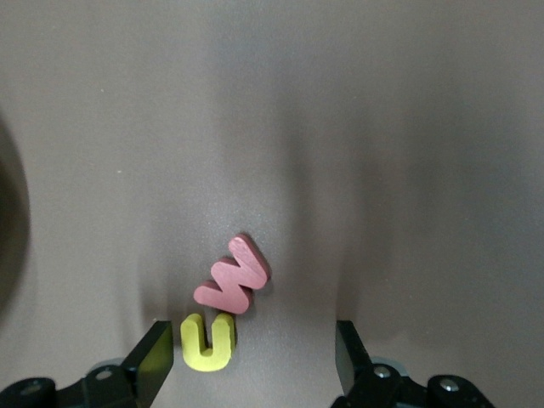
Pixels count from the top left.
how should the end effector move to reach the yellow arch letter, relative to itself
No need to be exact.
left by 22 mm, down by 5 mm, back by 16 mm

